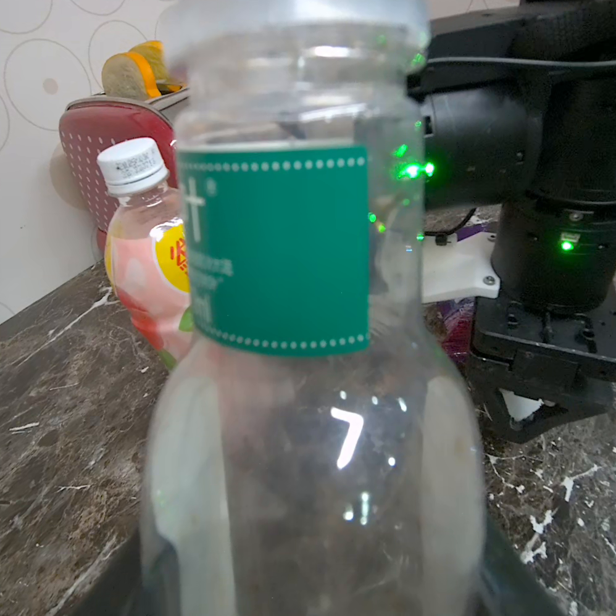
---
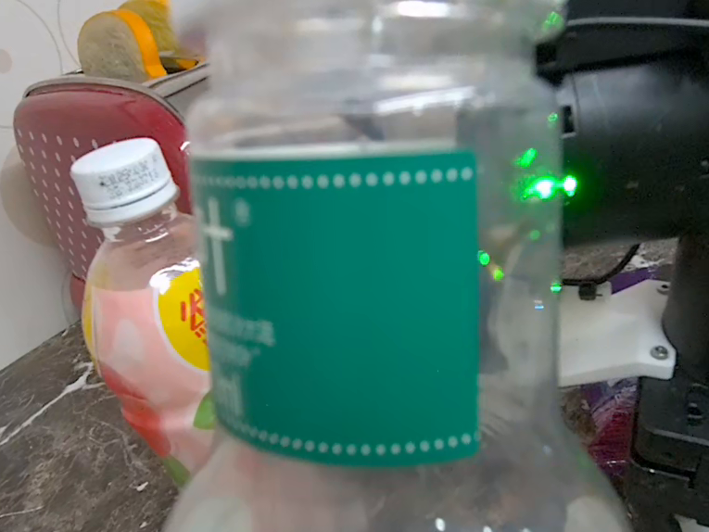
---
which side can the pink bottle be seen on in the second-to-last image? Left
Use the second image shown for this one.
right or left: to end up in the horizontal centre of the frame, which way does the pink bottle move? Right
